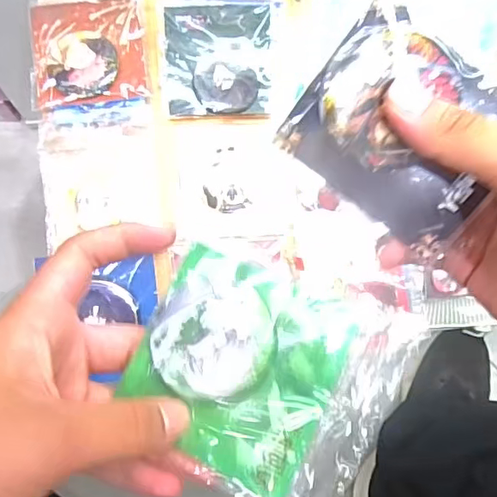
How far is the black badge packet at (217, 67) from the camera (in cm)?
43.2
